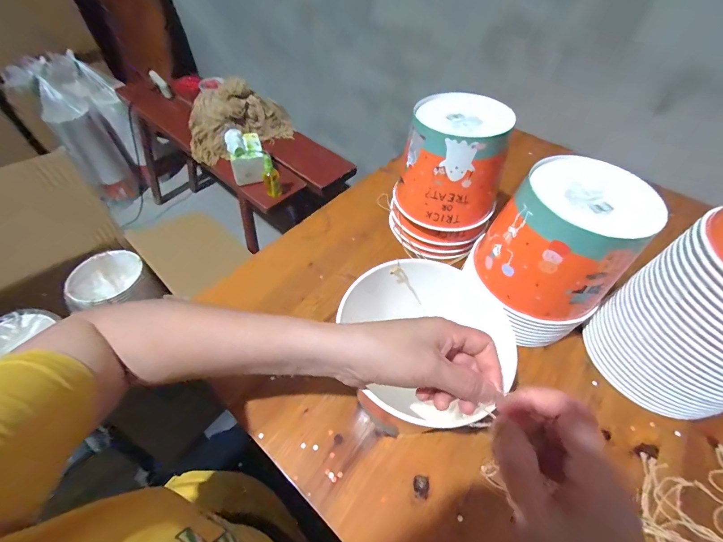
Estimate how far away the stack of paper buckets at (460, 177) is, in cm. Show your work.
Opposite edges: (469, 92), (430, 259)
Physical span ≈ 26.3 cm
Span in pixels = sqrt((469 - 430)^2 + (259 - 92)^2) = 171 px
Focal length ≈ 310 px
Distance from the camera = focal length * physical span / span in pixels = 310 * 26.3 / 171 = 47.7 cm
